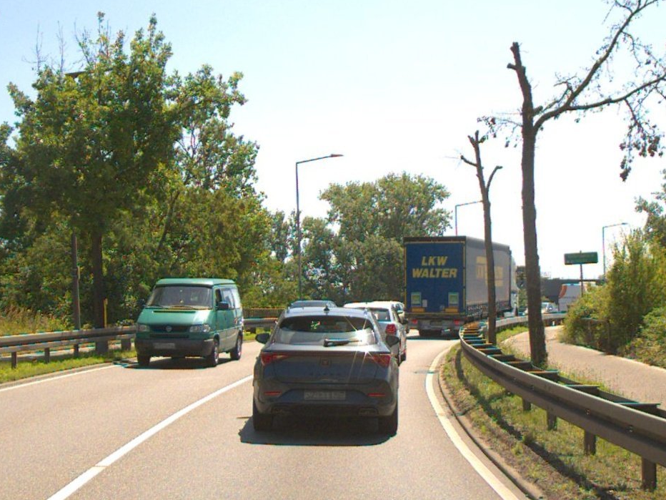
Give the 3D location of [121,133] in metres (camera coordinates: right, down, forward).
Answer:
(-5.46, -2.85, 29.62)

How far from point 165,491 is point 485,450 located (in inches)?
165

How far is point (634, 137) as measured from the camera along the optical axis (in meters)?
18.2

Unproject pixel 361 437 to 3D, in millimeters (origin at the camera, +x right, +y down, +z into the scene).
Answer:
(330, 2068, 13320)

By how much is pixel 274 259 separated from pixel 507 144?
42132 mm

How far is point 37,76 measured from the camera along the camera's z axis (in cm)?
3027

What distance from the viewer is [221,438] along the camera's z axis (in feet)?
42.3

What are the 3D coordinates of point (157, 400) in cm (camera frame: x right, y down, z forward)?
(-272, 222, 1771)

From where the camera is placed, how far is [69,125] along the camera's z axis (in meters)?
28.2

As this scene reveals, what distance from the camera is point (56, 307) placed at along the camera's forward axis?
40.1 metres

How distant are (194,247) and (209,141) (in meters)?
5.26

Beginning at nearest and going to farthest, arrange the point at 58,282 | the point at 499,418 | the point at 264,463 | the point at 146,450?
the point at 264,463 → the point at 146,450 → the point at 499,418 → the point at 58,282

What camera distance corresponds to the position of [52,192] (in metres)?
30.7

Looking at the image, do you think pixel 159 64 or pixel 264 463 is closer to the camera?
pixel 264 463

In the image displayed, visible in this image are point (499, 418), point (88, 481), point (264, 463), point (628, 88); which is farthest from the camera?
point (628, 88)

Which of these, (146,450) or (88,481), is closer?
(88,481)

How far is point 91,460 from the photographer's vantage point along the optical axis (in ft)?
36.1

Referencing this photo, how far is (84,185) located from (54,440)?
18.2m

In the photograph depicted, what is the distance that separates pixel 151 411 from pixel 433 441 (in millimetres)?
4722

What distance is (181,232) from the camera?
46667mm

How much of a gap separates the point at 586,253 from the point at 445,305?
456 inches

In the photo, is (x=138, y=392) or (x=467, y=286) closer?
(x=138, y=392)

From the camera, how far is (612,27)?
57.5ft
